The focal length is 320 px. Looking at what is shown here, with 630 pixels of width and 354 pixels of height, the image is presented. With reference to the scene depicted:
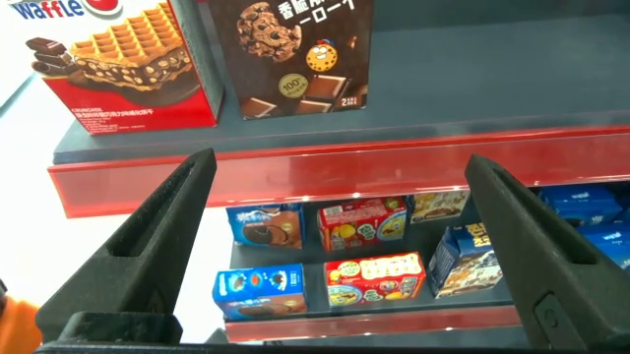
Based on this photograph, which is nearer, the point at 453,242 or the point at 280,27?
the point at 280,27

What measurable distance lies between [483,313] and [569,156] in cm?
39.7

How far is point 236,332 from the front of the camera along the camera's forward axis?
507mm

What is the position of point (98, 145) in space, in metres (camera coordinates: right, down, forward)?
(-0.146, -0.024, 0.213)

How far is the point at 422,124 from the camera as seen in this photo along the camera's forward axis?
21.2cm

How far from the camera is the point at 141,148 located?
8.29 inches

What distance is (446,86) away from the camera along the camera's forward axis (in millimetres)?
239

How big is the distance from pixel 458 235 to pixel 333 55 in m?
0.35

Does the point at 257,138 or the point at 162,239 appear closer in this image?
the point at 162,239

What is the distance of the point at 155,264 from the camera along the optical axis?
0.08 metres

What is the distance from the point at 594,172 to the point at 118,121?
0.32 m

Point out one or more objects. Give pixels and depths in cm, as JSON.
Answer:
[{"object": "waffle box", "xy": [118, 59], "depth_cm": 18.1}]

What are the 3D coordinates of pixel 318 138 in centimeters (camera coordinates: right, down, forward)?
(0.1, -2.8, 21.4)

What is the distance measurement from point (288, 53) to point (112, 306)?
0.539 ft

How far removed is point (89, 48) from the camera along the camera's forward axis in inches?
6.89

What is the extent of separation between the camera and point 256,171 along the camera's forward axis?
0.21m

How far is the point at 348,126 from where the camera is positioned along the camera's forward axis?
0.705ft
